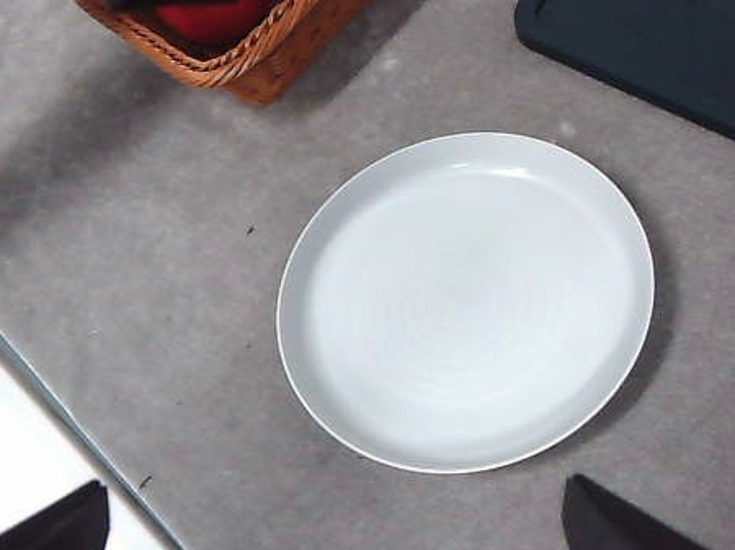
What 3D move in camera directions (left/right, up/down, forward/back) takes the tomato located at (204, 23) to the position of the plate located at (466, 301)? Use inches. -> right 5.8 inches; down 6.9 inches; back 3.3 inches
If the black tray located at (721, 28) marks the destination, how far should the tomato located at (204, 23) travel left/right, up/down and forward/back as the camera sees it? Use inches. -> right 11.1 inches; down 1.3 inches; back 2.9 inches
